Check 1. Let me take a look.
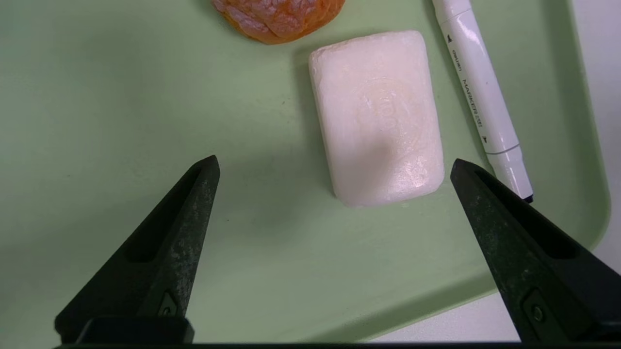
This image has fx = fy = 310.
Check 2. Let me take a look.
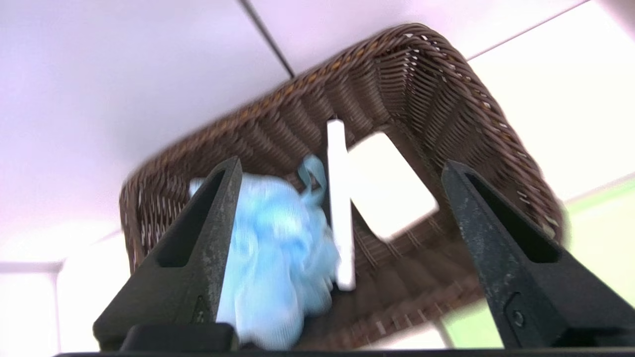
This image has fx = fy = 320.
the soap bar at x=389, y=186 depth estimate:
279 millimetres
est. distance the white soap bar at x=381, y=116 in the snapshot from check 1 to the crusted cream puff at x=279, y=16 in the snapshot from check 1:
66 millimetres
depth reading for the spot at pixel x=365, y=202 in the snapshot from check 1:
162 millimetres
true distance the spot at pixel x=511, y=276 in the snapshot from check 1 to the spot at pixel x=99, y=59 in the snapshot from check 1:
210 millimetres
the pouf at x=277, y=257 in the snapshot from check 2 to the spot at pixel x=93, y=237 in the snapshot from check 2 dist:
309 millimetres
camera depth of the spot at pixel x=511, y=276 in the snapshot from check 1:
86 millimetres
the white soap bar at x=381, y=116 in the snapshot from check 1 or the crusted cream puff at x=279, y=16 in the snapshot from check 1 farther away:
The white soap bar
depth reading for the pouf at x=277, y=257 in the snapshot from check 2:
219 millimetres
